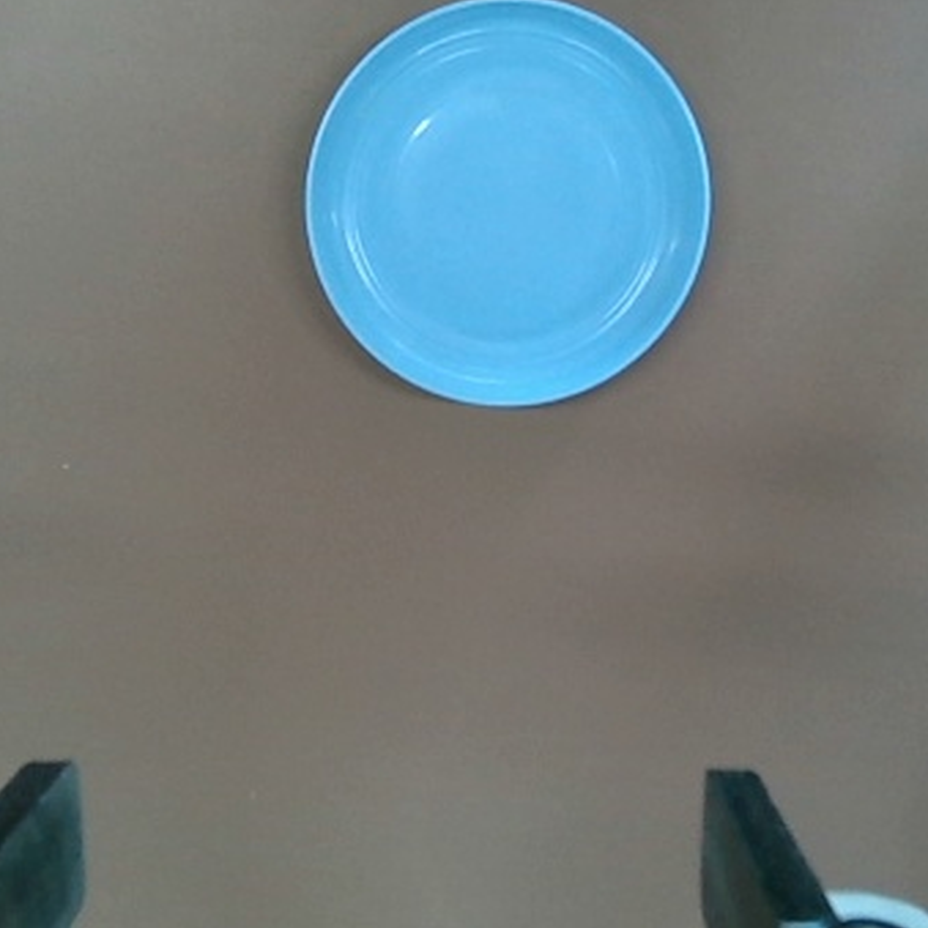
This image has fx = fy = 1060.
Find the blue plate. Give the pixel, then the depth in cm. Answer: 507,201, 54.0 cm
